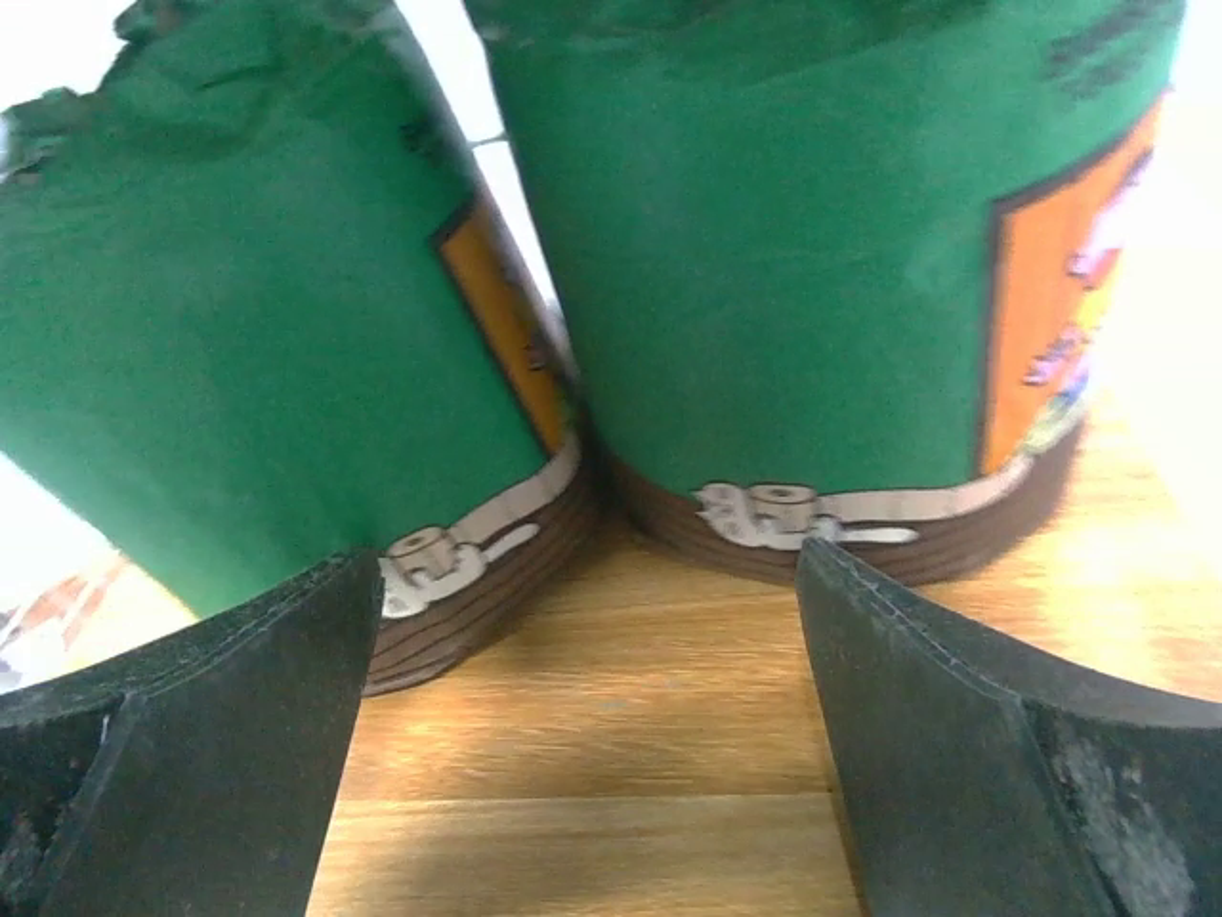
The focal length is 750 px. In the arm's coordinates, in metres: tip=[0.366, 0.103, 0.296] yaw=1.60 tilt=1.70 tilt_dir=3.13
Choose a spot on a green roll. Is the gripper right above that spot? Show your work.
Green roll: pixel (829, 224)
Spot straight below the gripper: (622, 637)
Gap right in the picture ≈ 0.055 m
Gap up in the picture ≈ 0.006 m
Picture right, in the arm's axes = (cos(yaw), sin(yaw)) = (cos(1.60), sin(1.60)) = (-0.029, 1.000)
Picture up, in the arm's axes = (-sin(yaw), cos(yaw)) = (-1.000, -0.029)
Move = gap right × picture right + gap up × picture up = 0.055 × (-0.029, 1.000) + 0.006 × (-1.000, -0.029) = (-0.008, 0.055) m
Goal = tip + move = (0.366, 0.103) + (-0.008, 0.055) = (0.358, 0.158) m
Distance to move = √((-0.008)² + 0.055²) = 0.056 m
Lined up (within 0.02 m)? 0.056 ≥ 0.02, so no
